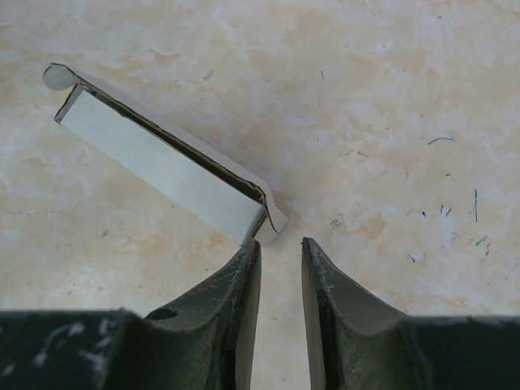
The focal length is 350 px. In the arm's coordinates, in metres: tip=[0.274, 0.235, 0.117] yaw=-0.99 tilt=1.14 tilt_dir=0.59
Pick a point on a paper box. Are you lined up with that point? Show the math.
Paper box: pixel (174, 162)
Going straight down, the gripper lands at: (286, 265)
Error right in the image ≈ -0.056 m
Error up in the image ≈ 0.045 m
Image right, in the arm's axes = (cos(yaw), sin(yaw)) = (cos(-0.99), sin(-0.99)) = (0.549, -0.836)
Image up, in the arm's axes = (-sin(yaw), cos(yaw)) = (0.836, 0.549)
Move = error right × image right + error up × image up = -0.056 × (0.549, -0.836) + 0.045 × (0.836, 0.549) = (0.007, 0.072) m
Goal = tip + move = (0.274, 0.235) + (0.007, 0.072) = (0.281, 0.307) m
Distance to move = √(0.007² + 0.072²) = 0.072 m
Lined up (within 0.02 m)? 0.072 ≥ 0.02, so no
